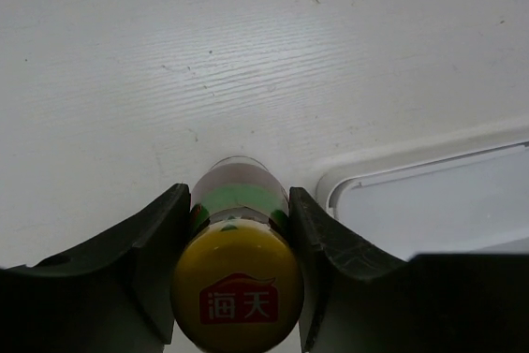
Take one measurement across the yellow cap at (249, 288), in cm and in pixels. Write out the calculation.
Physical size ≈ 3.3 cm
Edges: (171, 288), (302, 288)
Apparent size = 302 − 171 = 131 px
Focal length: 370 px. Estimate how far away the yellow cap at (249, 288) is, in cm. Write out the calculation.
Distance = focal length × physical size / apparent size = 370 × 3.3 / 131 = 9.3 cm
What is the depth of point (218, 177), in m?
0.14
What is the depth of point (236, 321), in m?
0.09
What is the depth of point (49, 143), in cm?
27.8
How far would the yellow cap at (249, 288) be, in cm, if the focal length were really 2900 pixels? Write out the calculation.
Distance = focal length × physical size / apparent size = 2900 × 3.3 / 131 = 73.1 cm
